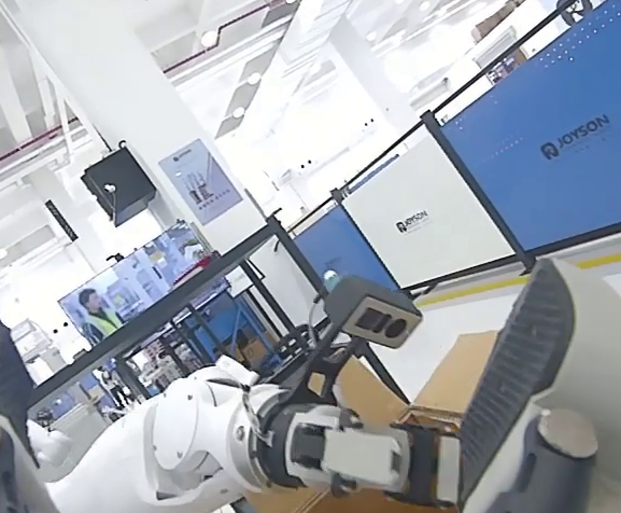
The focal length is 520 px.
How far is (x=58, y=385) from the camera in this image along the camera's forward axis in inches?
34.99

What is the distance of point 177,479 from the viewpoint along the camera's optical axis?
39.9 centimetres

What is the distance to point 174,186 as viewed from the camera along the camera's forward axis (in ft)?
11.72

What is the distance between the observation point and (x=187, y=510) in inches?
15.95

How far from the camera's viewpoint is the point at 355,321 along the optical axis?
357mm

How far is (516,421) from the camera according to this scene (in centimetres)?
8.2

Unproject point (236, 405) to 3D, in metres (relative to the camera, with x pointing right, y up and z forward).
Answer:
(-0.056, -0.110, 0.381)

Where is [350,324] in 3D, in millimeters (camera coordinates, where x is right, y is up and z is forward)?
(24, -48, 355)

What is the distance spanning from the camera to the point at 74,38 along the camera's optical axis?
3.66 metres

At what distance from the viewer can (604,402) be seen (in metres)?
0.08

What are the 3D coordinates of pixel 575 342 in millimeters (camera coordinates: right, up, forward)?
(40, -14, 83)

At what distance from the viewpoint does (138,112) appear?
3.66m
